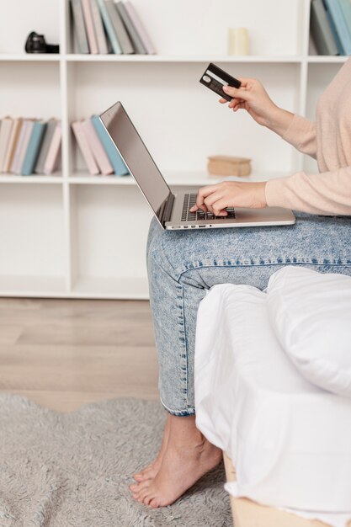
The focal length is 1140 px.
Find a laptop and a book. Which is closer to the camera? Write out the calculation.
Laptop: pixel (162, 191), depth: about 220.9 cm
Book: pixel (109, 148), depth: about 326.7 cm
Compare the depths: 220.9 < 326.7
Closer: laptop
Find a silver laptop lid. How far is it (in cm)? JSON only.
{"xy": [136, 157], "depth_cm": 214.4}
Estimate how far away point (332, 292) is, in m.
1.611
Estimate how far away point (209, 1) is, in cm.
330.7
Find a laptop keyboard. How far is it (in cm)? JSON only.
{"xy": [199, 212], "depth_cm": 202.8}
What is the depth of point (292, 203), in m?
1.898
